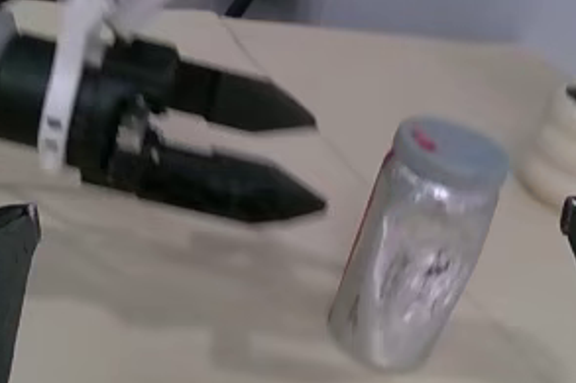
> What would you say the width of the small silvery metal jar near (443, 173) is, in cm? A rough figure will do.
5 cm
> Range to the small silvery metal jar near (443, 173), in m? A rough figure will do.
0.33 m
